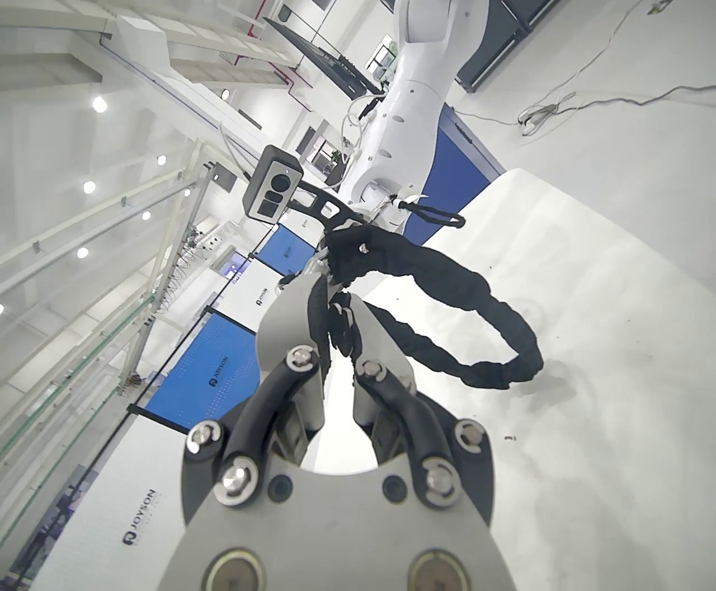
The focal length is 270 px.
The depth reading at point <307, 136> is 6.29 meters.
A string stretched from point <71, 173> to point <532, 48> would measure 6.61 meters.
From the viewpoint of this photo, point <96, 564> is 1.57 meters away.
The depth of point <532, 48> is 2.49 meters.
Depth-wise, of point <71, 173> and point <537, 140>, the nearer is point <537, 140>.
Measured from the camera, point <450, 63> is 0.34 meters away.
